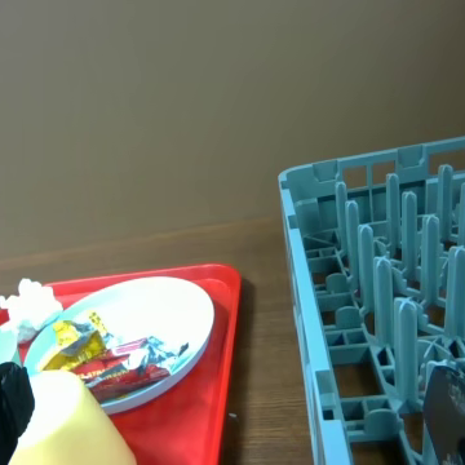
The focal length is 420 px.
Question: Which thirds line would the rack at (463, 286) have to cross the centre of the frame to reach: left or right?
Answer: left

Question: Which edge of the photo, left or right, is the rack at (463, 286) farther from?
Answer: left

